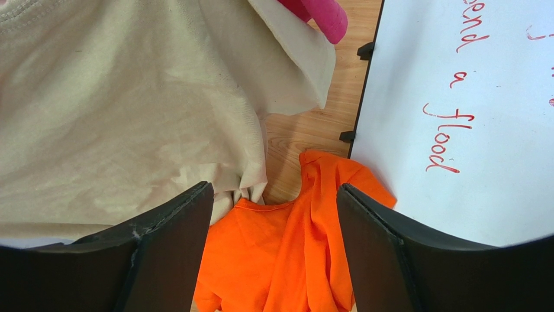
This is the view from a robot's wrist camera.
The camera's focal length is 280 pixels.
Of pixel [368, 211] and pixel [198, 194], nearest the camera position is pixel [368, 211].
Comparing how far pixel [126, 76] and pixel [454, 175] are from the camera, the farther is pixel [454, 175].
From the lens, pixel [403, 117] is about 36 cm away.
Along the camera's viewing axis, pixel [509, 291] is 4 cm out.
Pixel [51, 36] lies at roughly 18 cm from the camera.
